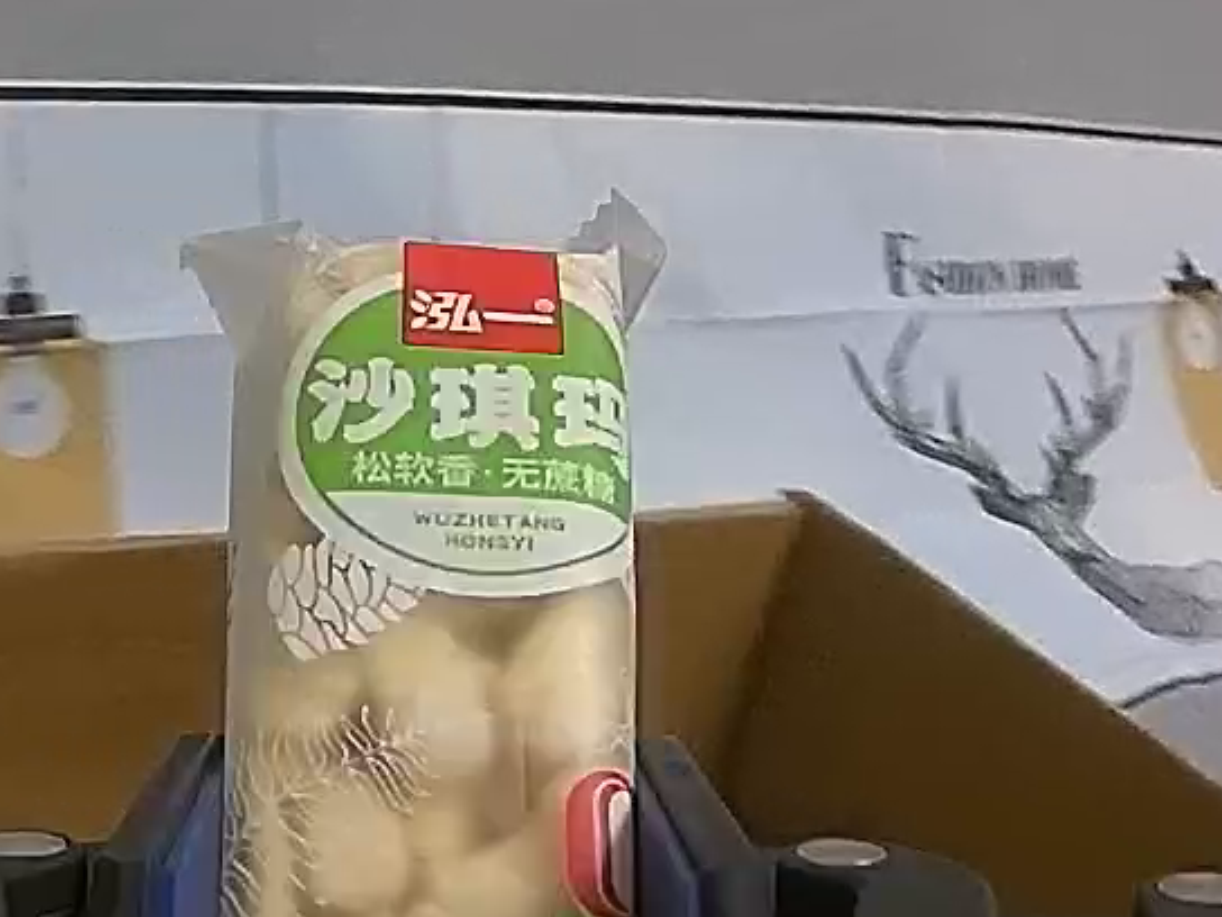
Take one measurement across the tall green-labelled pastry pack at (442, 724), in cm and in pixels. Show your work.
Real size ≈ 3.5 cm
Edge pixels: (225, 724), (636, 724)
Size in pixels = 636 - 225 = 411 px
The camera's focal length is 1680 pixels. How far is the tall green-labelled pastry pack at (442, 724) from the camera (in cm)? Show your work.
Distance = focal length × real size / size in pixels = 1680 × 3.5 / 411 = 14.3 cm
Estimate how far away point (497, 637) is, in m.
0.143
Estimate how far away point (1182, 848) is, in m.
0.330
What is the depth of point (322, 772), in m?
0.137
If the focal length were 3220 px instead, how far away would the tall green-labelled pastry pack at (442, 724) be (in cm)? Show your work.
Distance = focal length × real size / size in pixels = 3220 × 3.5 / 411 = 27.4 cm
